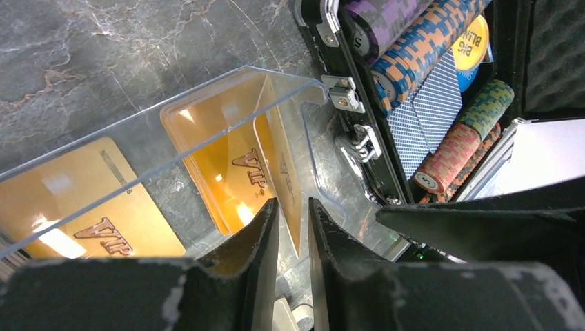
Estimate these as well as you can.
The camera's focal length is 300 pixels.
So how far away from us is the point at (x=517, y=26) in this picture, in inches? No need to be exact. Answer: Maybe 11 inches.
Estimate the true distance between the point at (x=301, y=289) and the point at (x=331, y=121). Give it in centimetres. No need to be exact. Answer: Looks like 17 centimetres.
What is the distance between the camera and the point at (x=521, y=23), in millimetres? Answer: I'd estimate 287 millimetres.
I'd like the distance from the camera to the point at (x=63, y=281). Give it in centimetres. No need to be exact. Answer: Maybe 3 centimetres.
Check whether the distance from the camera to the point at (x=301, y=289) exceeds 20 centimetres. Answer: yes
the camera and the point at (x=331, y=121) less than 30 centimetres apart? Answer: yes
